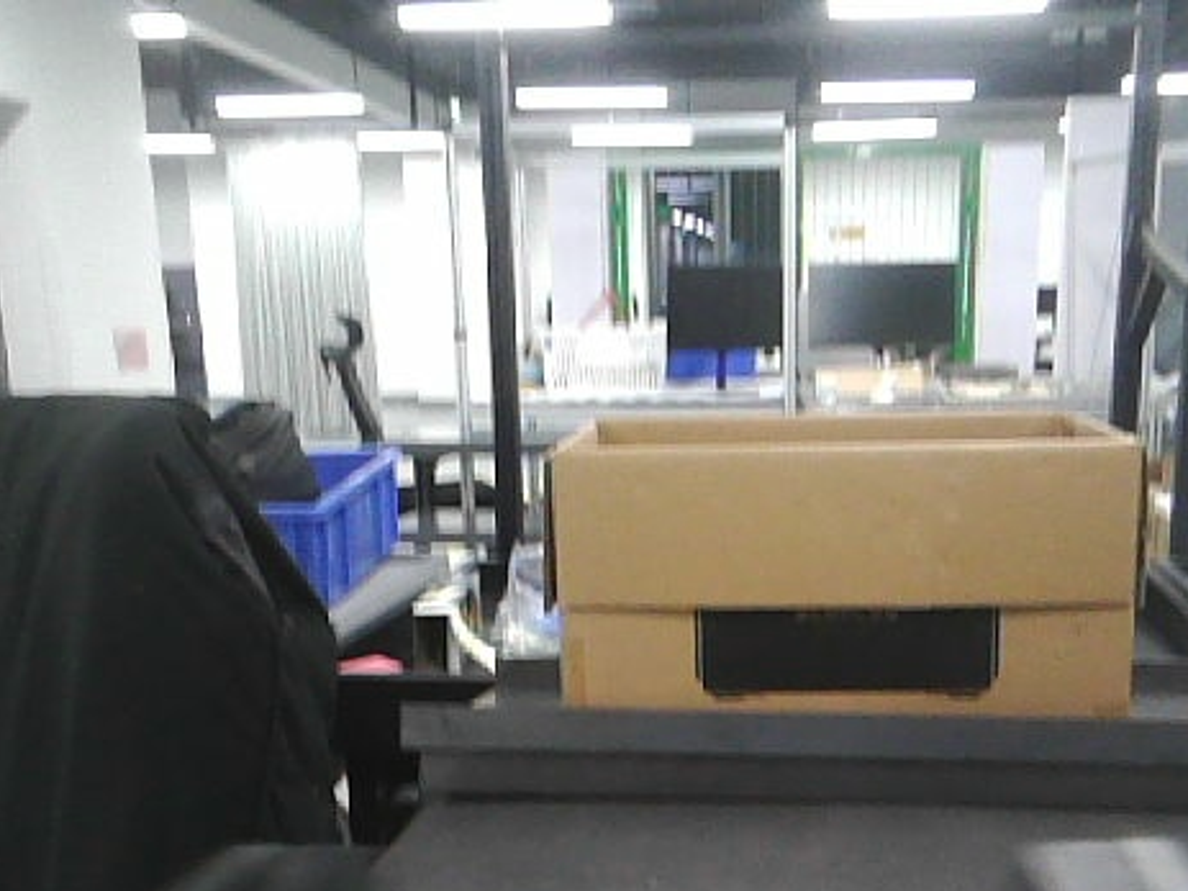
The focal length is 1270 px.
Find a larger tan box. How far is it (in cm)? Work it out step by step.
Location: (868, 563)
Edges: (555, 564), (1137, 564)
Apparent span = 1137 − 555 = 582 px
Actual span ≈ 44.9 cm
Distance from the camera = focal length × actual span ÷ apparent span = 1270 × 44.9 ÷ 582 = 98.0 cm
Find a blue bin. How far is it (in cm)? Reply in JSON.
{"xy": [339, 537], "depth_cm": 169.4}
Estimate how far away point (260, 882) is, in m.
0.089
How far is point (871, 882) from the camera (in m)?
0.882
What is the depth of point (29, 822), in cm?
108.9
